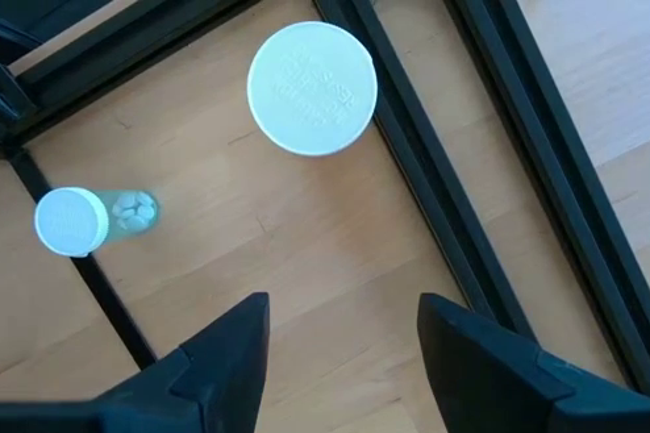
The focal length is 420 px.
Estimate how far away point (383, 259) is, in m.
0.215
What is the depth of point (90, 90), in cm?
21.0
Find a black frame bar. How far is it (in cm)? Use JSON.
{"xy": [494, 30], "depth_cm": 18.5}
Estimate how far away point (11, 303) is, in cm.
23.5
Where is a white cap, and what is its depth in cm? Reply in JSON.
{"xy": [313, 87], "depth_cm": 14.4}
